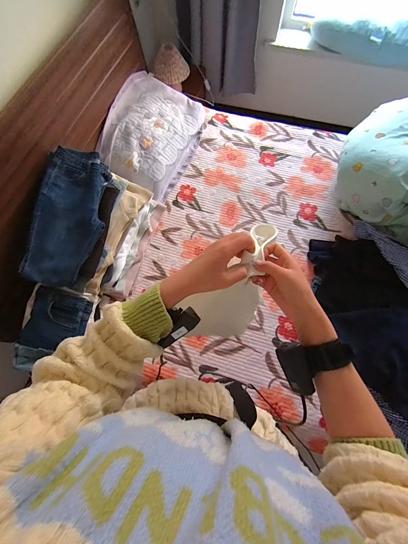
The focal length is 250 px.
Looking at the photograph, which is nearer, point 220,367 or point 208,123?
point 220,367

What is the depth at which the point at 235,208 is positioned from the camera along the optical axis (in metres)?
1.213

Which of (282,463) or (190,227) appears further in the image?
(190,227)

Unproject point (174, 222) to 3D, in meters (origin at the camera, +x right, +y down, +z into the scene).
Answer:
(-0.142, -0.240, 1.214)

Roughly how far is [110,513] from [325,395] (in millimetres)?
289

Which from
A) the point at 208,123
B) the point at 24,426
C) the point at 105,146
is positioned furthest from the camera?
the point at 208,123

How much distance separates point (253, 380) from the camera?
0.945m

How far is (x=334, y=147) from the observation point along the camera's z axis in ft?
4.325

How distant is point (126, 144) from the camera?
1.192 meters

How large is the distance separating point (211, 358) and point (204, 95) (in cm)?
174.6

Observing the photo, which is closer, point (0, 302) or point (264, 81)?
point (0, 302)

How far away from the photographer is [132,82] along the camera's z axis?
1289mm

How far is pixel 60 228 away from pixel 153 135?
673 mm

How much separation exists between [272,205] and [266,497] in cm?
118.6

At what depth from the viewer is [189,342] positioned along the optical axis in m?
1.004

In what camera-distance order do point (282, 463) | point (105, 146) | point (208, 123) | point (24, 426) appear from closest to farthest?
point (24, 426) < point (282, 463) < point (105, 146) < point (208, 123)

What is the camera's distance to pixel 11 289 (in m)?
0.925

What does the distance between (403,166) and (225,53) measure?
4.280ft

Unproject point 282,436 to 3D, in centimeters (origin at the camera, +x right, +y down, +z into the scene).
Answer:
(14.4, 30.2, 45.8)

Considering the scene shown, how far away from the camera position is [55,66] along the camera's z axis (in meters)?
0.938

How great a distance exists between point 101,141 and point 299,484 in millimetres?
1382

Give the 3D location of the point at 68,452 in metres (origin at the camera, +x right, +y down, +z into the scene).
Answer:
(-0.108, 0.145, 0.200)

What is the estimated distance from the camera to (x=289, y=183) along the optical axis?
1.260 m
